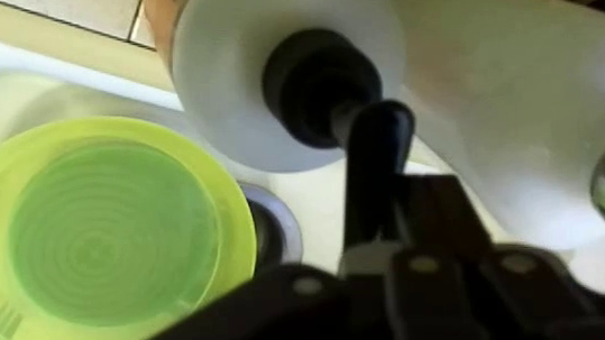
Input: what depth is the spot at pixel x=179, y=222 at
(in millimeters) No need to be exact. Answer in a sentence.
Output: I'd say 490 millimetres.
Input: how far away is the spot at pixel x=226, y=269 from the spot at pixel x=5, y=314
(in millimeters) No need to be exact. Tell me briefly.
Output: Roughly 133 millimetres in a straight line.
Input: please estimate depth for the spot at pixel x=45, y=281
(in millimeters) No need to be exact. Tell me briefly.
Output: Maybe 480 millimetres.
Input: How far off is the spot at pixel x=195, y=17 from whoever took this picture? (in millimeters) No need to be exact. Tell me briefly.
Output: About 220 millimetres.
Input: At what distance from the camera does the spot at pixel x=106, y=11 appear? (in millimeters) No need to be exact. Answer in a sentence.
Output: I'd say 317 millimetres.
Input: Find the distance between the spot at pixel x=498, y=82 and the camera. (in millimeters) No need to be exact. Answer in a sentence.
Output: That's 250 millimetres.
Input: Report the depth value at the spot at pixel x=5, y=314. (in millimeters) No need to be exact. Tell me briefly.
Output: Roughly 481 millimetres from the viewpoint.
